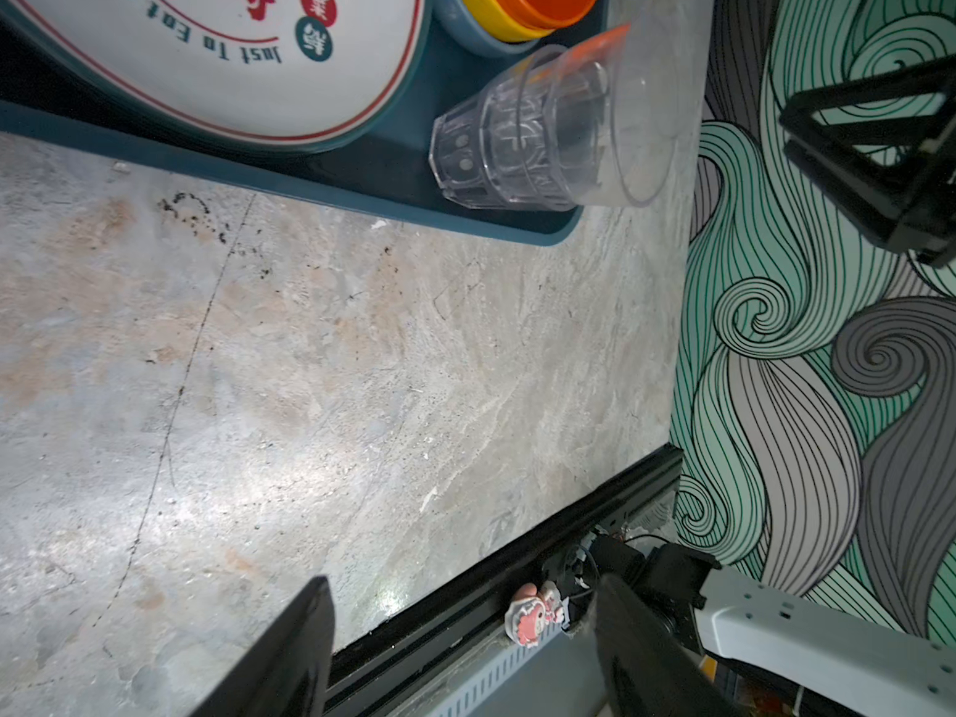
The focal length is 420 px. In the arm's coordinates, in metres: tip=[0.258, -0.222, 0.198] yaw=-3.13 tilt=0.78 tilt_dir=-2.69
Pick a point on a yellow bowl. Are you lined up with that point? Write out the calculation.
Yellow bowl: pixel (479, 0)
Where the gripper would land, going straight down: (233, 410)
Offset right in the image ≈ 0.126 m
Offset up in the image ≈ 0.214 m
Image right, in the arm's axes = (cos(yaw), sin(yaw)) = (cos(-3.13), sin(-3.13)) = (-1.000, -0.012)
Image up, in the arm's axes = (-sin(yaw), cos(yaw)) = (0.012, -1.000)
Move = offset right · image right + offset up · image up = 0.126 · (-1.000, -0.012) + 0.214 · (0.012, -1.000) = (-0.123, -0.216) m
New position = tip + move = (0.258, -0.222) + (-0.123, -0.216) = (0.135, -0.438) m
Length of the move = √((-0.123)² + (-0.216)²) = 0.249 m
Lined up (within 0.02 m)? 0.249 ≥ 0.02, so no
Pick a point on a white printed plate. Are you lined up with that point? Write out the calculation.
White printed plate: pixel (269, 62)
Where the gripper would land, going straight down: (233, 410)
Offset right in the image ≈ 0.020 m
Offset up in the image ≈ 0.162 m
Image right, in the arm's axes = (cos(yaw), sin(yaw)) = (cos(-3.13), sin(-3.13)) = (-1.000, -0.012)
Image up, in the arm's axes = (-sin(yaw), cos(yaw)) = (0.012, -1.000)
Move = offset right · image right + offset up · image up = 0.020 · (-1.000, -0.012) + 0.162 · (0.012, -1.000) = (-0.018, -0.162) m
New position = tip + move = (0.258, -0.222) + (-0.018, -0.162) = (0.240, -0.384) m
Length of the move = √((-0.018)² + (-0.162)²) = 0.163 m
Lined up (within 0.02 m)? 0.163 ≥ 0.02, so no
